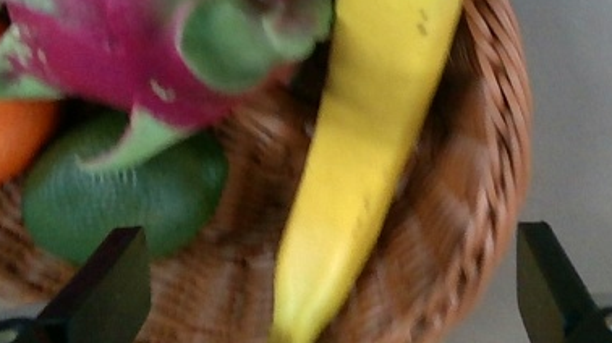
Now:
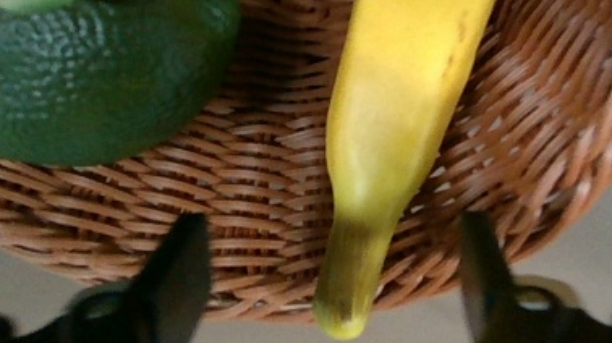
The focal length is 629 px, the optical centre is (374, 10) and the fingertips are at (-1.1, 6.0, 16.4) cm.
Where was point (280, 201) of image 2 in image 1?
[241, 311]
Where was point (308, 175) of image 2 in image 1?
[264, 292]
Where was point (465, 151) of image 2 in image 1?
[371, 284]
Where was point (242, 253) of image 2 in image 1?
out of view
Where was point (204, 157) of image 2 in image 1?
[192, 272]
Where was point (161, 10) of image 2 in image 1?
[175, 169]
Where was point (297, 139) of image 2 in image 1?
[260, 266]
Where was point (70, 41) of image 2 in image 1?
[115, 186]
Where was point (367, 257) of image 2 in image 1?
out of view
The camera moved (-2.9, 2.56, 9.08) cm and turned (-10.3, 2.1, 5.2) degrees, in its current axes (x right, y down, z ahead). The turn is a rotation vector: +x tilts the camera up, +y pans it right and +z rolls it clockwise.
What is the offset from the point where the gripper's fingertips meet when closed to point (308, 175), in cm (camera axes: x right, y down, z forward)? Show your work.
Same point in image 1: (264, 292)
Lens distortion: small
With the camera's turn undone = (264, 292) rotated by (10.3, -2.1, -5.2) degrees = (267, 176)
Shift in x = 267 - 308 = -41 px
Pixels from centre = 267 - 374 = -107 px
Depth = (focal length × move right - pixels from centre × move ahead) / shift = (629 × (-2.9) - (-107) × 9.08) / (-41) = (-1824.1 - (-971.56)) / (-41) = -852.54 / (-41) = 20.8 cm
Right of the camera = (x - centre x) × depth / focal length = (308 - 374) × 20.8 / 629 = -2.2 cm
Down from the camera = (y - centre y) × depth / focal length = (175 - 10) × 20.8 / 629 = 5.5 cm
From the fingertips = (right, down, depth) - fingertips = (-2.2, 5.5, 20.8) - (-1.1, 6.0, 16.4) = (-1.1, -0.5, 4.4) cm
If I closed now, would that point be between the fingertips? no
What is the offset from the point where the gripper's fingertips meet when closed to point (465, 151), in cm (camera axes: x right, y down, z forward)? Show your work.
Same point in image 1: (371, 284)
Lens distortion: small
With the camera's turn undone = (371, 284) rotated by (10.3, -2.1, -5.2) degrees = (367, 158)
Shift in x = 367 - 465 = -98 px
Pixels from centre = 367 - 374 = -7 px
Depth = (focal length × move right - pixels from centre × move ahead) / shift = (629 × (-2.9) - (-7) × 9.08) / (-98) = (-1824.1 - (-63.56)) / (-98) = -1760.54 / (-98) = 18.0 cm
Right of the camera = (x - centre x) × depth / focal length = (465 - 374) × 18.0 / 629 = 2.6 cm
Down from the camera = (y - centre y) × depth / focal length = (151 - 10) × 18.0 / 629 = 4.0 cm
From the fingertips = (right, down, depth) - fingertips = (2.6, 4.0, 18.0) - (-1.1, 6.0, 16.4) = (3.7, -2.0, 1.6) cm
If I closed now, would that point be between the fingertips? no
